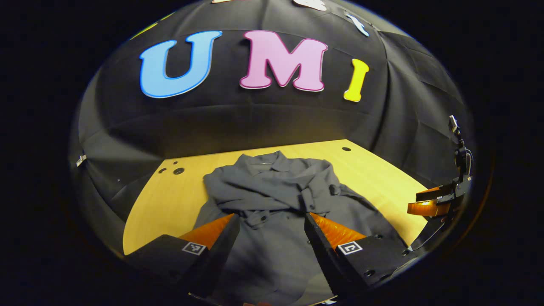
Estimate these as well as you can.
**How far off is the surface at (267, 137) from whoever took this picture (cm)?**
The camera is 61.9cm from the surface at (267, 137).

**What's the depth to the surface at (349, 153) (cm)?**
60.4cm, roughly.

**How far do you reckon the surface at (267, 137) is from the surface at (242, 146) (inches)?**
Approximately 5.1in.

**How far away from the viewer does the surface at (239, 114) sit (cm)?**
It's 50.1cm away.

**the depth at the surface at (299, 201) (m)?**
The surface at (299, 201) sits about 0.299m away.

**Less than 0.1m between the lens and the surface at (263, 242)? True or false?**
false

